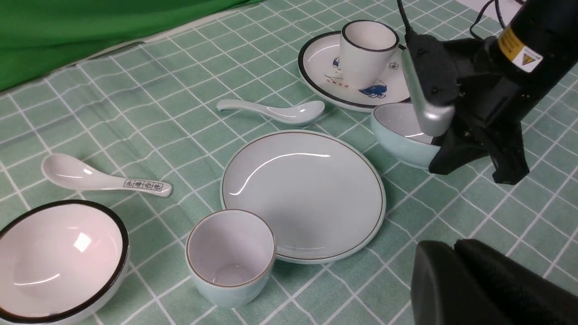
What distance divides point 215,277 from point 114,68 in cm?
36.0

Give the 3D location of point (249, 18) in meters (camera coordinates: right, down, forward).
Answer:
(-0.070, -0.258, 0.709)

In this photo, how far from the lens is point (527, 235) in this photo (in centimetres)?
46.0

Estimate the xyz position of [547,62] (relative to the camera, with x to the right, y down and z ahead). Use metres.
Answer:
(0.182, -0.075, 0.290)

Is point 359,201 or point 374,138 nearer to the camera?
point 359,201

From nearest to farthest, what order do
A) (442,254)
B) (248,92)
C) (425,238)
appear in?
1. (442,254)
2. (425,238)
3. (248,92)

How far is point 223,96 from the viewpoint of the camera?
1.867ft

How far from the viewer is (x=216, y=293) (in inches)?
12.48

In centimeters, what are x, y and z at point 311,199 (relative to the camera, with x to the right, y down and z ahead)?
(2.4, 3.6, 46.0)

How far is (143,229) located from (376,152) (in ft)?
0.964

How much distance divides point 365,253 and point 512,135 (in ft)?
0.584

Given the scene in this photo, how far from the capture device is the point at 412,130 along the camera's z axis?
52.7cm

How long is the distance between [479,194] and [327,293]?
0.234 metres

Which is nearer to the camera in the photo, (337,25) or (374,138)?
(374,138)

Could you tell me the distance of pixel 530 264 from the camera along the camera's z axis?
1.427ft

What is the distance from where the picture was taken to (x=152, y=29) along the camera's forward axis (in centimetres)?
64.3

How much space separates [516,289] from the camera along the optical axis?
8.8 cm

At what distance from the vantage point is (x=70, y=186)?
431 millimetres

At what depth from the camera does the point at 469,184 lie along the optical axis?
1.648 feet

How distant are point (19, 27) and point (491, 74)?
21.27 inches

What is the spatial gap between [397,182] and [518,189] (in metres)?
0.152

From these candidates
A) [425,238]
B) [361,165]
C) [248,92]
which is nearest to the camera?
[425,238]

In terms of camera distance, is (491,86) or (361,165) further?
(361,165)
